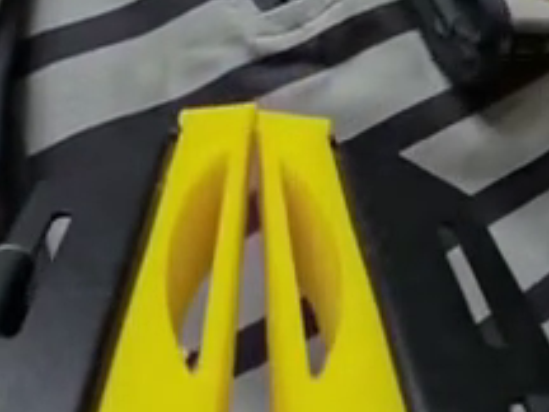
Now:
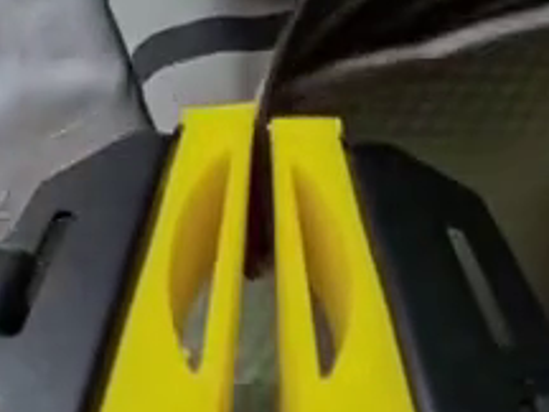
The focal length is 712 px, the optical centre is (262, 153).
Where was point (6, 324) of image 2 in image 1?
on the gripper
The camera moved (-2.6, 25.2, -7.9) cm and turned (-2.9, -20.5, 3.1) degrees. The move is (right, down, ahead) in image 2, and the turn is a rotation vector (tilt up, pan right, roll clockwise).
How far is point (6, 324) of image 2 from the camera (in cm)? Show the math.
Same point in image 1: it moves with the camera, so can't triangulate
Depth: about 8.3 cm
